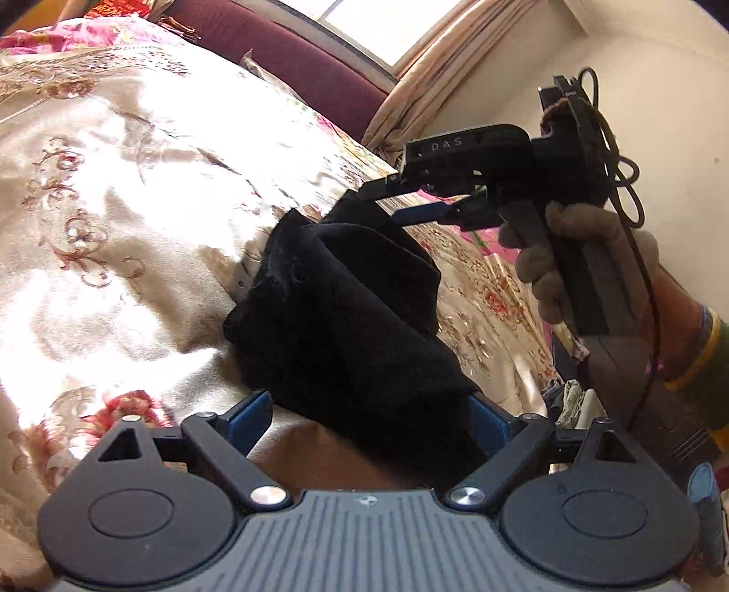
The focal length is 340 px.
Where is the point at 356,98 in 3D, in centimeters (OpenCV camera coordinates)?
(-7.0, -137.2, 182.3)

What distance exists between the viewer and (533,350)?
82.6cm

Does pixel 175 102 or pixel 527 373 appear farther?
pixel 527 373

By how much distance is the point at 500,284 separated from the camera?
101.4 centimetres

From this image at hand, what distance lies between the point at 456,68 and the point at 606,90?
103.1 cm

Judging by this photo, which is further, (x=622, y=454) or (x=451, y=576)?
(x=622, y=454)

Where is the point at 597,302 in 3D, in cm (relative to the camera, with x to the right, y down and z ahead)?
(15.2, -0.9, 18.7)

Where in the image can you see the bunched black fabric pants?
[356,318]

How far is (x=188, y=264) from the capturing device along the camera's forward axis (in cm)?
23.4

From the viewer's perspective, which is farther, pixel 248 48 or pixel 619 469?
pixel 248 48

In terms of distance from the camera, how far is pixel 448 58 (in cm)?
171.7

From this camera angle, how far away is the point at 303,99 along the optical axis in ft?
5.687

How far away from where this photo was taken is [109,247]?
0.186m

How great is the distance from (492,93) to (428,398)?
2.604m

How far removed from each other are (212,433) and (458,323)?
20.66 inches

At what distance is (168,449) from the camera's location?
0.266 feet

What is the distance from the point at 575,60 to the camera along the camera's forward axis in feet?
5.232

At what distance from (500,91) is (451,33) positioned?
0.602 metres
